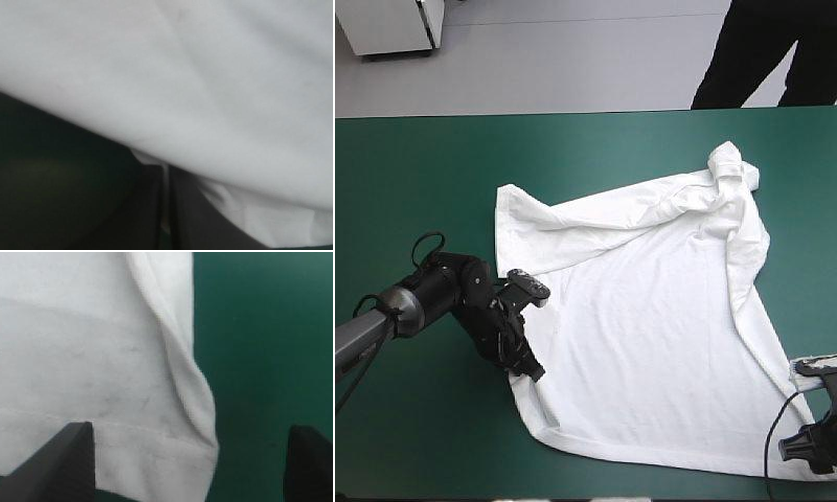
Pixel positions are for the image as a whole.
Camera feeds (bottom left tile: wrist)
Measure the sideways offset of the T-shirt located at (13, 298) from the jaws.
Answer: 0.046 m left
How much more forward travel do the fingers need to be level with the T-shirt located at (13, 298)?
Answer: 0.015 m
In its own camera frame, must the tool tip rise or drop to point straight at the T-shirt located at (13, 298)?
Answer: up
